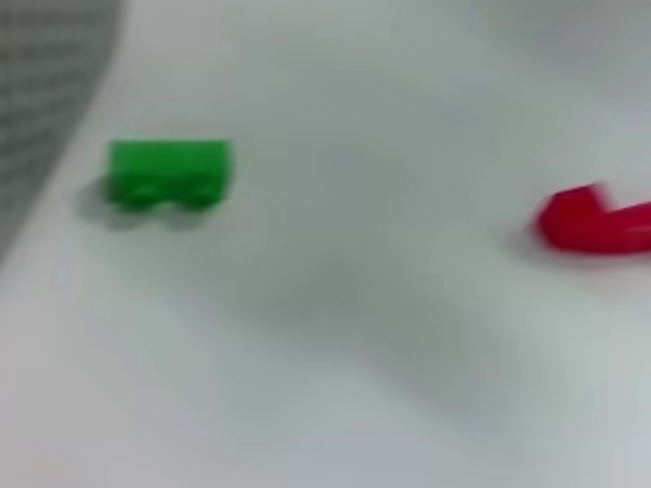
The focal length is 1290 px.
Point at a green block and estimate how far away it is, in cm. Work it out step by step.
Position in the image: (151, 172)
Edge pixels: (109, 176), (230, 176)
Size in the image = 230 - 109 = 121 px
Physical size ~ 3.1 cm
Distance = focal length * physical size / size in the image = 1290 * 3.1 / 121 = 33.0 cm
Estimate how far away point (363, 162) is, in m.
0.364
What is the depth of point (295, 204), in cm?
35.1
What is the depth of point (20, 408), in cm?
30.5
